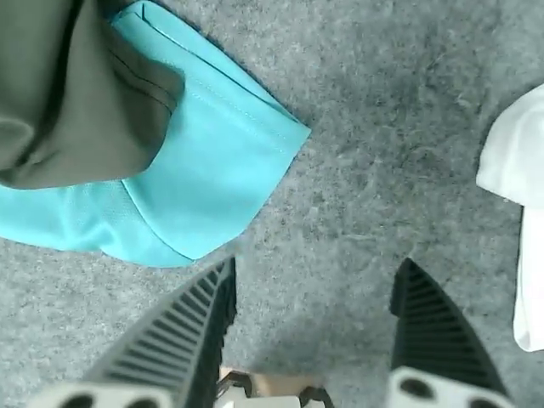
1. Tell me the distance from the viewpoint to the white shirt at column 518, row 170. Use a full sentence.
Looking through the camera, the white shirt at column 518, row 170 is about 8.7 in away.
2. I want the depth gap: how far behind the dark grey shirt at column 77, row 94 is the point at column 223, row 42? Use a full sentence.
The extra depth of the point at column 223, row 42 over the dark grey shirt at column 77, row 94 is 1.3 in.
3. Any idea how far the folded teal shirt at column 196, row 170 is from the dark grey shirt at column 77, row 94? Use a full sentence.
The vector from the folded teal shirt at column 196, row 170 to the dark grey shirt at column 77, row 94 has a length of 2.6 in.
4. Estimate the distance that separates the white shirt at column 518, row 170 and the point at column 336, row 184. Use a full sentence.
The distance separating the white shirt at column 518, row 170 and the point at column 336, row 184 is roughly 4.1 in.
